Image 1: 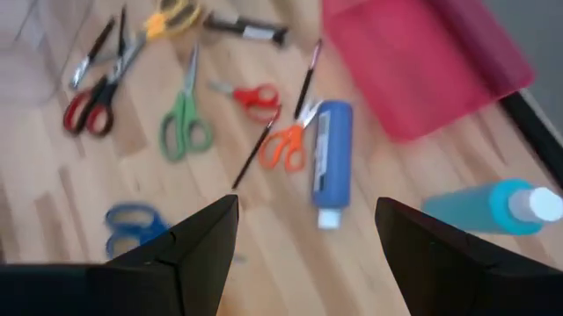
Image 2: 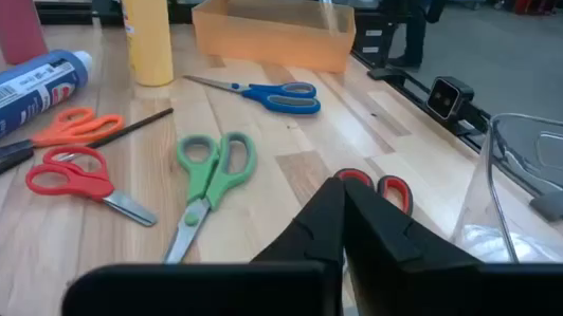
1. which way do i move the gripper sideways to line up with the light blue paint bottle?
Left.
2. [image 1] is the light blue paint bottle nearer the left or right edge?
Right.
